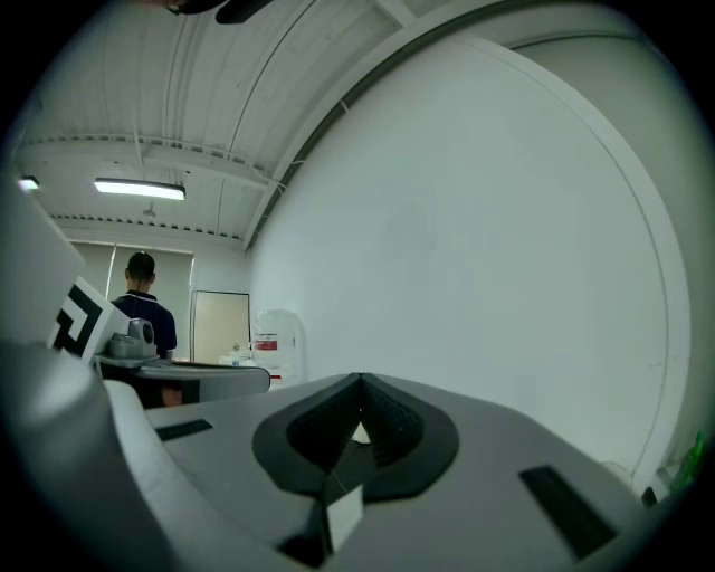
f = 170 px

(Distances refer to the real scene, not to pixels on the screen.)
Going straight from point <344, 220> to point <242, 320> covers 9.0 feet.
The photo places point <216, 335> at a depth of 7.1 feet.
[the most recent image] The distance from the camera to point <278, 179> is 5.1 feet.
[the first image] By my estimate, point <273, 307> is 4.9 feet from the camera.
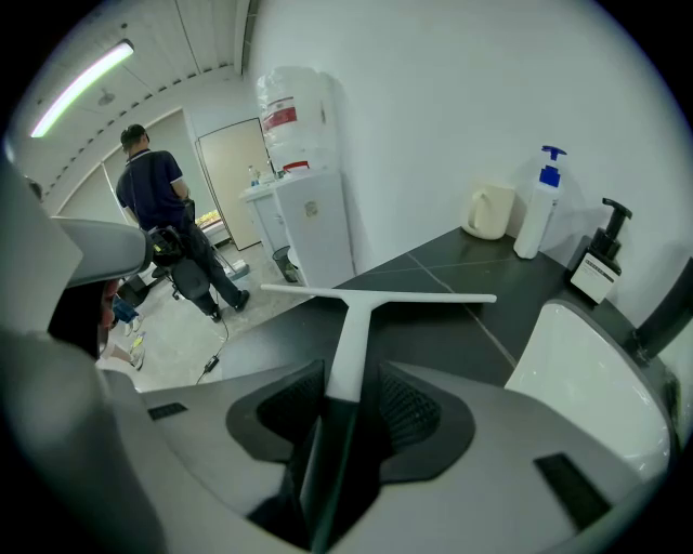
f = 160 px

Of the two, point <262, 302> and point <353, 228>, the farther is point <262, 302>.
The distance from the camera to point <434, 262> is 0.7 feet.
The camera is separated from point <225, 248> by 8.3 feet.
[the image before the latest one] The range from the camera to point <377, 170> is 2.1 feet.
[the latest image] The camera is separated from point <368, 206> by 1.9 feet.
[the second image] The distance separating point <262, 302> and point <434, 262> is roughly 5.0 feet.
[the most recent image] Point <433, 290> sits 0.5 feet from the camera.
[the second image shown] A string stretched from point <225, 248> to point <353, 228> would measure 9.5 feet.
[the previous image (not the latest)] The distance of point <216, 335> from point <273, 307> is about 5.7 feet.
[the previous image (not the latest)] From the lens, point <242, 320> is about 8.3 feet away.
